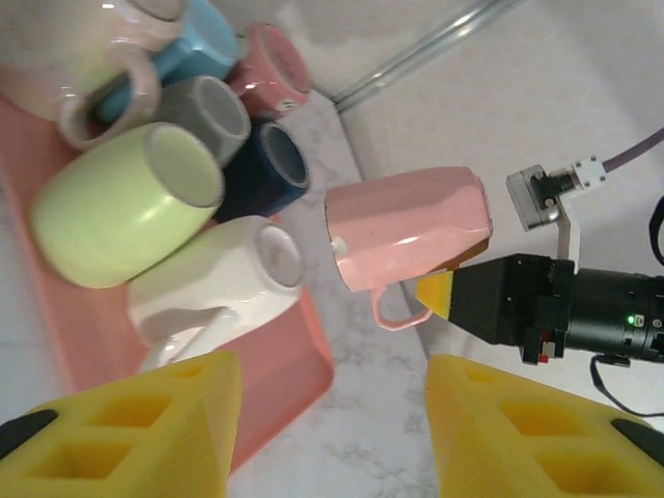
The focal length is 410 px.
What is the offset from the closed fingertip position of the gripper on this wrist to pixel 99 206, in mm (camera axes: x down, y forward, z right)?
(-52, 129, -129)

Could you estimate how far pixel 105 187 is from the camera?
22.1 centimetres

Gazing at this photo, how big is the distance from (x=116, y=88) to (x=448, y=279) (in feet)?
0.89

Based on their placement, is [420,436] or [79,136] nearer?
[79,136]

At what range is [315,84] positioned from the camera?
82.9 centimetres

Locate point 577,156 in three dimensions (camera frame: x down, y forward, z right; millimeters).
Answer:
(-155, 686, 420)

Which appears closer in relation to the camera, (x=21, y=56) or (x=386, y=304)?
(x=21, y=56)

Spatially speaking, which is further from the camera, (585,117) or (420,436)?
(585,117)

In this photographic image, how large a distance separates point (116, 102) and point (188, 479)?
1.001ft

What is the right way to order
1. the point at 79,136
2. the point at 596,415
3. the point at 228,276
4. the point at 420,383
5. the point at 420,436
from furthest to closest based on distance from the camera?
1. the point at 420,383
2. the point at 420,436
3. the point at 79,136
4. the point at 228,276
5. the point at 596,415

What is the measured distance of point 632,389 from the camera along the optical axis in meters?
0.63

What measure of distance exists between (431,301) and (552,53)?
0.64 metres

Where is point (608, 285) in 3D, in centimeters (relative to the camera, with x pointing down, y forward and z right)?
(2.4, 25.2, 17.4)

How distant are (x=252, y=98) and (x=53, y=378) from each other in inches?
10.60

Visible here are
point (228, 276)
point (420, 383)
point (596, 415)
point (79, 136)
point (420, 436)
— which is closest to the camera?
point (596, 415)

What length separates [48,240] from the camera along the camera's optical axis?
24.1 centimetres

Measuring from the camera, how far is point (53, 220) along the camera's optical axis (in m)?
0.24

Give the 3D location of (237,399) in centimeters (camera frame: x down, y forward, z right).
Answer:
(3.5, 9.2, -2.1)

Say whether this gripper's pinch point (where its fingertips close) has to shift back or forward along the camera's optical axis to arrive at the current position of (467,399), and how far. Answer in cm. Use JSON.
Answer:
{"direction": "back", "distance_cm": 2.5}

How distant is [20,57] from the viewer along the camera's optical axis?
0.25 metres

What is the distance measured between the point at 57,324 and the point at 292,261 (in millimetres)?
148

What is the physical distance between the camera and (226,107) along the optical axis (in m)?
0.30

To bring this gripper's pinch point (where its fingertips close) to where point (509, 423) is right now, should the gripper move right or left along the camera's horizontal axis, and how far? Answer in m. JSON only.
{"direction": "right", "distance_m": 0.027}

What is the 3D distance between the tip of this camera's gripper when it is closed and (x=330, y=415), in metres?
0.37

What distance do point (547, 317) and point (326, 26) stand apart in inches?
24.38

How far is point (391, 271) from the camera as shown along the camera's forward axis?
0.29 meters

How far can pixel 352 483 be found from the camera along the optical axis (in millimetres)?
423
